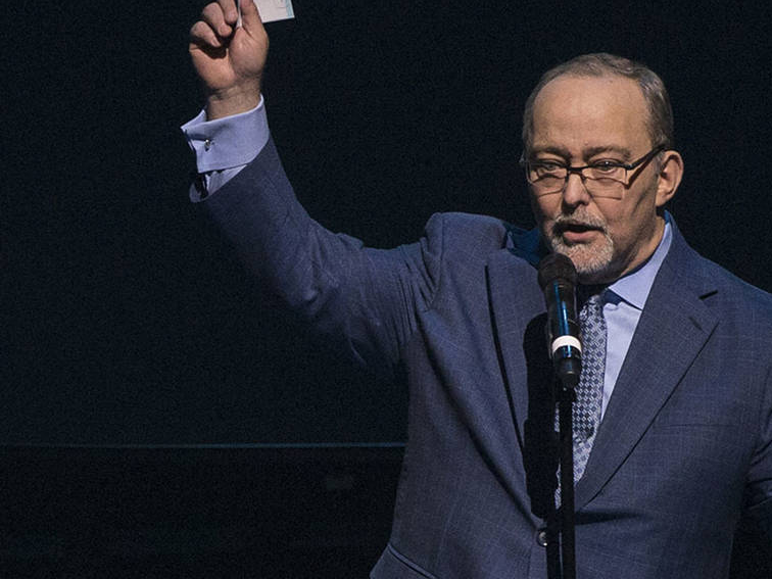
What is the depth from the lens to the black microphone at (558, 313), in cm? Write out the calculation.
Opposite edges: (555, 254), (566, 389)
Physical size parallel to the image plane ≈ 14.9 cm
Size in the image = √((566 − 555)² + (389 − 254)²) = 135 px
Focal length ≈ 11540 px
Depth = focal length × physical size ÷ size in the image = 11540 × 14.9 ÷ 135 = 1273.7 cm
